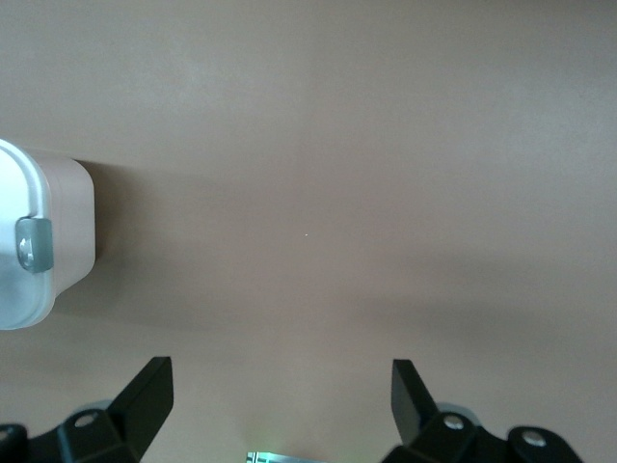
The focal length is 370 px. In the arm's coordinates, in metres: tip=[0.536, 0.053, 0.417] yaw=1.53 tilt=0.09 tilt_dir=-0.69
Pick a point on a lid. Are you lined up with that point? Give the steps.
Lid: pixel (26, 250)
Where the gripper would land: (316, 220)
Offset right in the picture ~ -0.327 m
Offset up in the picture ~ -0.005 m
Picture right, in the arm's axes = (cos(yaw), sin(yaw)) = (cos(1.53), sin(1.53)) = (0.041, 0.999)
Picture up, in the arm's axes = (-sin(yaw), cos(yaw)) = (-0.999, 0.041)
Move = offset right * picture right + offset up * picture up = -0.327 * (0.041, 0.999) + (-0.005) * (-0.999, 0.041) = (-0.008, -0.327) m
New position = tip + move = (0.536, 0.053) + (-0.008, -0.327) = (0.528, -0.274) m
Length of the move = sqrt((-0.008)**2 + (-0.327)**2) = 0.327 m
Lined up (within 0.02 m)? 0.327 >= 0.02, so no
